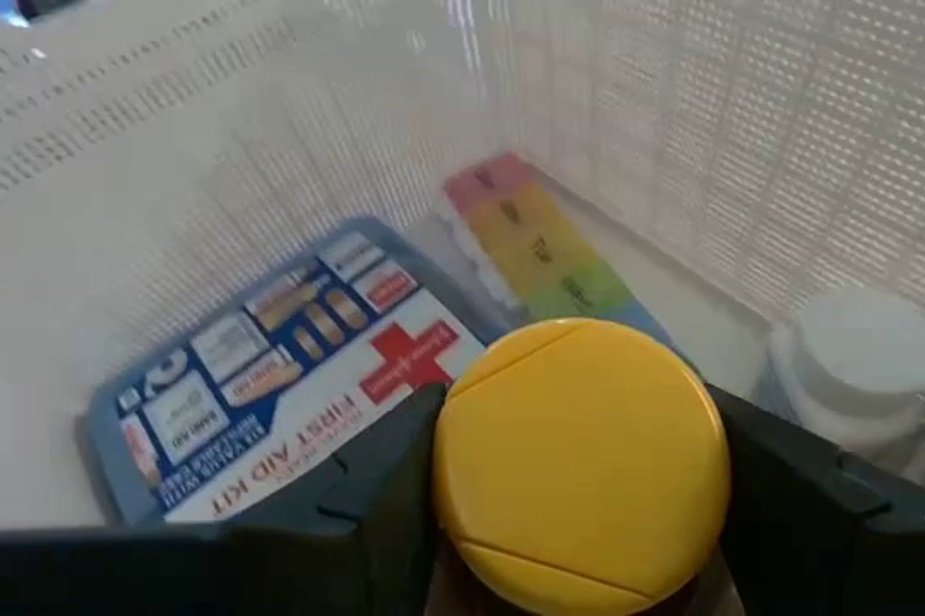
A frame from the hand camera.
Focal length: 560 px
How far is the yellow-capped bottle at pixel <581, 459> from the end effector fingertips?
Answer: The distance from the fingertips to the yellow-capped bottle at pixel <581, 459> is 3 cm.
Sideways, where's the first-aid pack at pixel <276, 402> compared to the fingertips?
Answer: Measured sideways from the fingers, the position of the first-aid pack at pixel <276, 402> is 11 cm left.
With 7 cm more along my pointing direction, would I still be short of the white-capped bottles at pixel <860, 363>? Write 1 for yes and 0 for no.
Answer: 0
